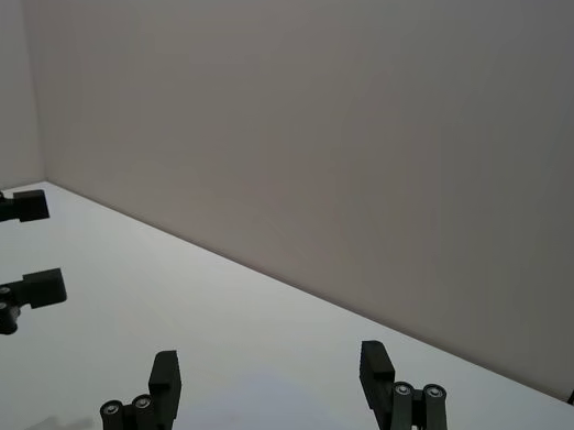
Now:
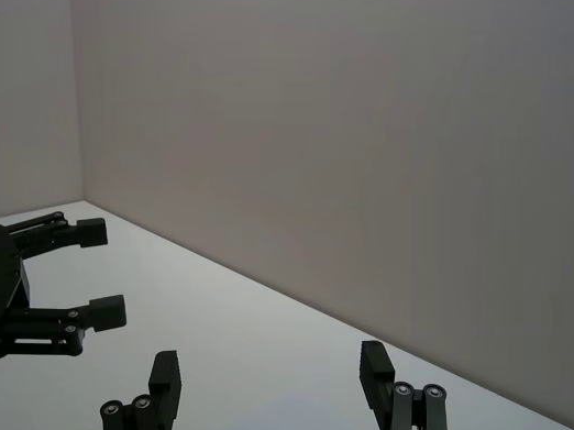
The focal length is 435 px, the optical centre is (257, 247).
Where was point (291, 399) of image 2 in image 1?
[259, 373]
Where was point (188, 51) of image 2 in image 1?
[143, 17]
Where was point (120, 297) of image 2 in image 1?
[58, 271]
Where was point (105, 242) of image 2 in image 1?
[46, 215]
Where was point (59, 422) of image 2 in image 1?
[17, 408]
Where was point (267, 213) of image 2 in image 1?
[232, 187]
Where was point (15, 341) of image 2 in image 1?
out of view
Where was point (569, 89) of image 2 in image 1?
[528, 45]
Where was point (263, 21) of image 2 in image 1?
out of view
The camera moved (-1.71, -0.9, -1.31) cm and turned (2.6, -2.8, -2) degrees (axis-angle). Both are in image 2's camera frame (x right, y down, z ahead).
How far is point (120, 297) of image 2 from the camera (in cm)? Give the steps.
Match in image 1: (58, 271)
Lens distortion: small
With the camera's turn undone = (58, 271) rotated by (-2.6, 2.8, 2) degrees = (82, 284)
Shift in x = 82 − 120 = -38 px
Pixels from centre = 82 − 257 = -175 px
Depth = (focal length × move right − pixels from centre × move ahead) ÷ shift = (435 × (-1.71) − (-175) × (-1.31)) ÷ (-38) = (-743.85 − 229.25) ÷ (-38) = -973.1 ÷ (-38) = 25.6 cm
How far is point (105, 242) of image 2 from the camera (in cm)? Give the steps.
Match in image 1: (46, 215)
Lens distortion: small
With the camera's turn undone = (46, 215) rotated by (-2.6, 2.8, 2) degrees = (73, 228)
Shift in x = 73 − 105 = -32 px
Pixels from centre = 73 − 257 = -184 px
Depth = (focal length × move right − pixels from centre × move ahead) ÷ shift = (435 × (-1.71) − (-184) × (-1.31)) ÷ (-32) = (-743.85 − 241.04) ÷ (-32) = -984.89 ÷ (-32) = 30.8 cm
